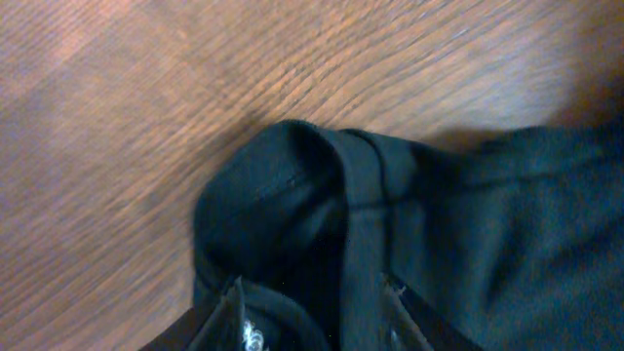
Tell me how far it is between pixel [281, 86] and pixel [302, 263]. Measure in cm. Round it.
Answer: About 7 cm, straight-line.
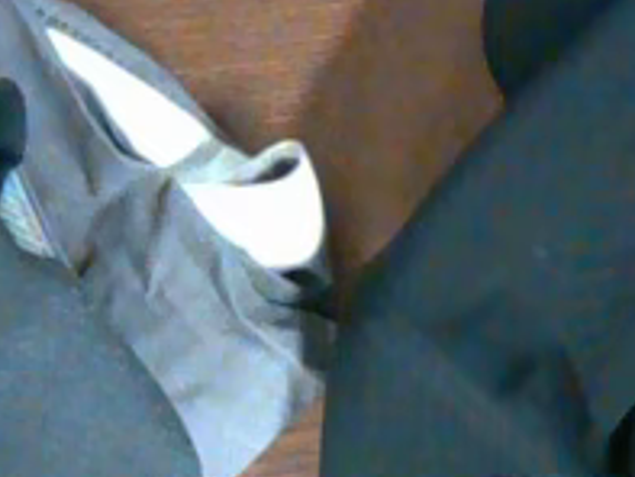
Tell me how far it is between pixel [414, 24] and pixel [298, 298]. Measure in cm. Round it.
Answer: About 8 cm, straight-line.
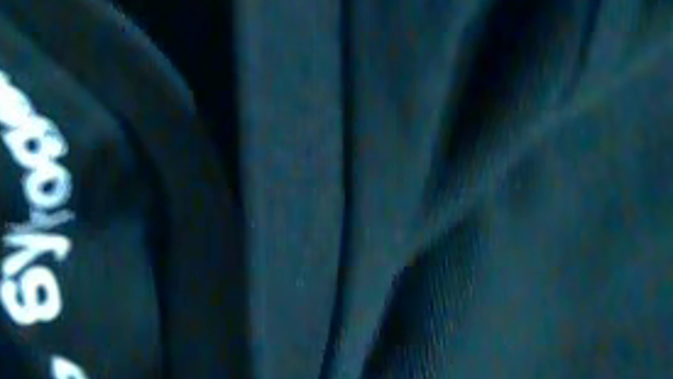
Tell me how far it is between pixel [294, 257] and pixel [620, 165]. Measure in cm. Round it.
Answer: About 6 cm, straight-line.
